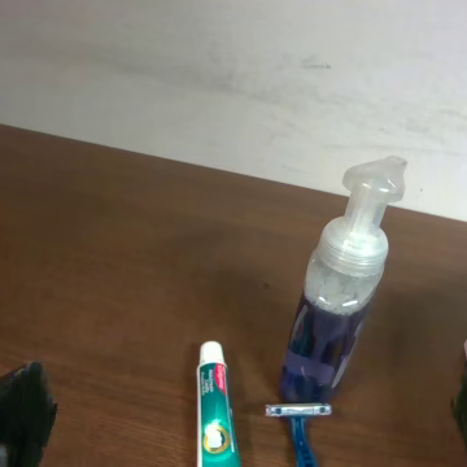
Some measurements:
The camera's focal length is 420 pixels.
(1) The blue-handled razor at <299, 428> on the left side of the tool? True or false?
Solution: false
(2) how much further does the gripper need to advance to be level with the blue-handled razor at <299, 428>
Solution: 12.4 cm from the fingertips.
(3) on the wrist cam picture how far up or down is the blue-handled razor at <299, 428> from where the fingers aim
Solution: Approximately 16.8 cm down.
